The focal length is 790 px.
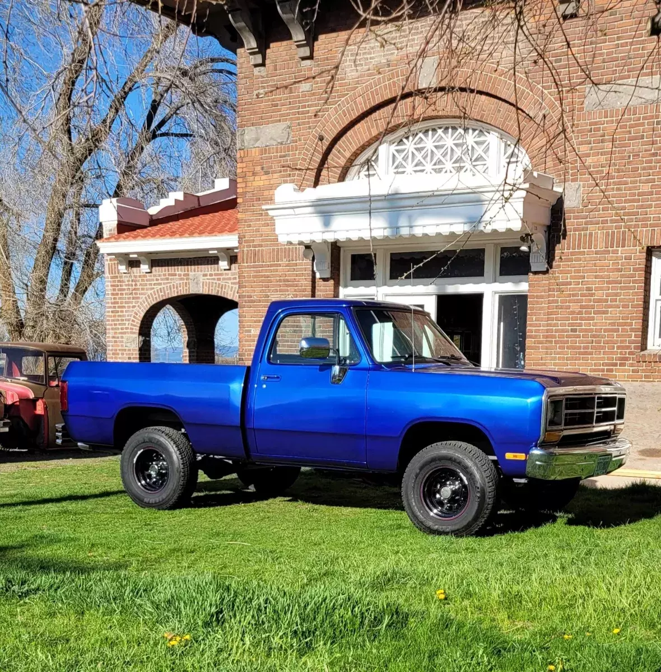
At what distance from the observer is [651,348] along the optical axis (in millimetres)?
10805

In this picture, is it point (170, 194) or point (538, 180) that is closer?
point (538, 180)

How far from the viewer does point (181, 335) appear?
21906mm

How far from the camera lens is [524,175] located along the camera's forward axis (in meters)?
10.0

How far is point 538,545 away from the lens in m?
6.09

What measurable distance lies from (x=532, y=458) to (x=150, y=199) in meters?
18.7

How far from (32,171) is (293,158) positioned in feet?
32.8

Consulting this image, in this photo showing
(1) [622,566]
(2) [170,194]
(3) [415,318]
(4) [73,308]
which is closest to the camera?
(1) [622,566]

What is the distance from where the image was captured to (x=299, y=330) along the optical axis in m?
7.65

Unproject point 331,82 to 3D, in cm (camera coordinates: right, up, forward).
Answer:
(1, 151, 470)

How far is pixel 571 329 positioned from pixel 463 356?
3.50m

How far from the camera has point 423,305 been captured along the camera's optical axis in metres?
12.7

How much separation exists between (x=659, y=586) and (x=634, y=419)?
5844mm

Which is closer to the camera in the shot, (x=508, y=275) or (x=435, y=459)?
(x=435, y=459)

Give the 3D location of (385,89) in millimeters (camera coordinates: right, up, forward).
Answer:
(841, 3799, 12125)

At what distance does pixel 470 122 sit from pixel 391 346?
19.4 ft

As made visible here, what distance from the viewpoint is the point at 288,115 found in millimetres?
12969

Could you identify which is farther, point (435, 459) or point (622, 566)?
point (435, 459)

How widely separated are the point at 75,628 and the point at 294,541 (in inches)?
98.8

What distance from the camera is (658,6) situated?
6.34 m

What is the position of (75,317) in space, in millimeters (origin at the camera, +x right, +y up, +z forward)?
(-7012, 500, 21641)

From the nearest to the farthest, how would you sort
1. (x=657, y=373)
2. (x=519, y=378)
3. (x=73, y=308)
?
1. (x=519, y=378)
2. (x=657, y=373)
3. (x=73, y=308)

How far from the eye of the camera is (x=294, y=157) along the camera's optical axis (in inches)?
510
